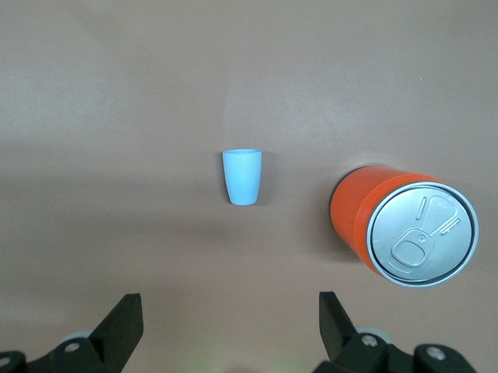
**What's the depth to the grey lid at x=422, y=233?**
Somewhere near 18 inches.

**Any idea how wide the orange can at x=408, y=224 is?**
It's about 6 inches across.

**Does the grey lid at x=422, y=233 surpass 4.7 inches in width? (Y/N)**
Y

